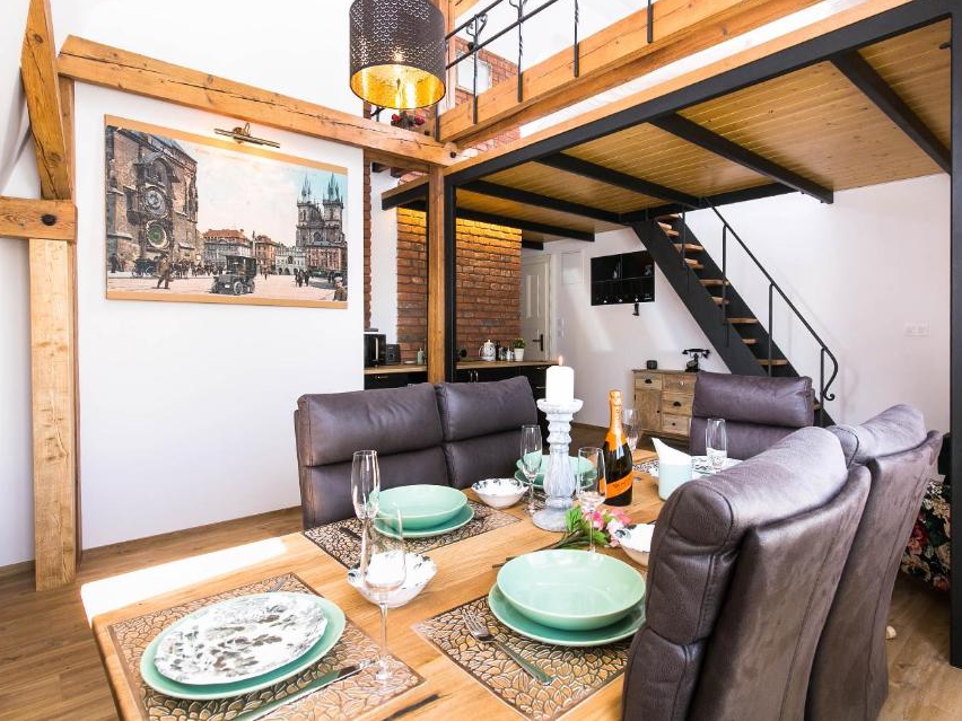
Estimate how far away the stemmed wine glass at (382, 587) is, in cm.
86.1
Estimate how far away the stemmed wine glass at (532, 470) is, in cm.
165.5
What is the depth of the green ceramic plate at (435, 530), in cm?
145.3
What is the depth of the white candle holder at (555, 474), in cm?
151.7
